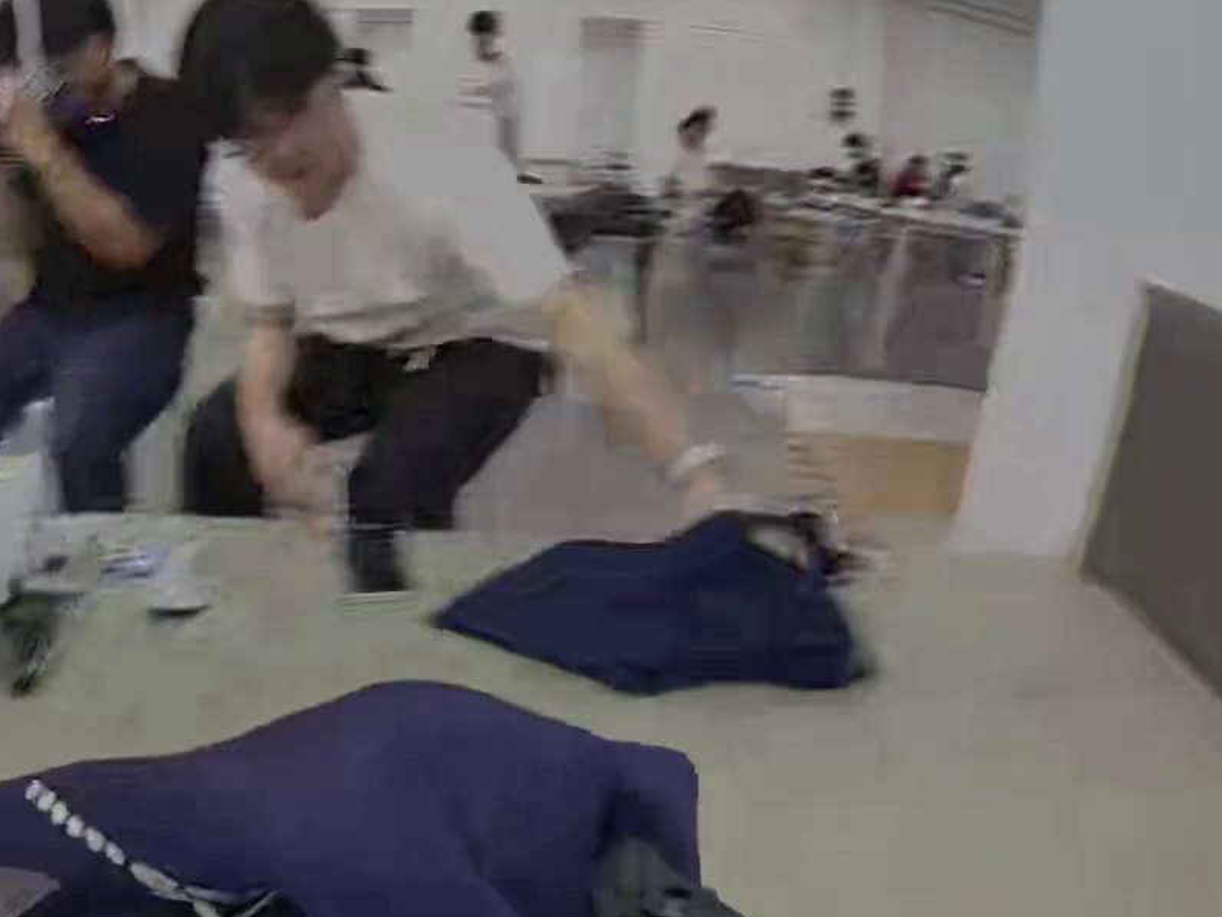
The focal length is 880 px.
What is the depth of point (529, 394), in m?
1.27
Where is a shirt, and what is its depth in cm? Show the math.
Position in the image: (435, 249)
Edges: (393, 349), (401, 97)
Size in the image = √((401 − 393)² + (349 − 97)²) = 252 px
True size ≈ 34.8 cm
Distance from the camera = focal length × true size ÷ size in the image = 880 × 34.8 ÷ 252 = 121.5 cm
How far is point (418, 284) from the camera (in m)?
1.15
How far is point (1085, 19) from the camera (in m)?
1.05
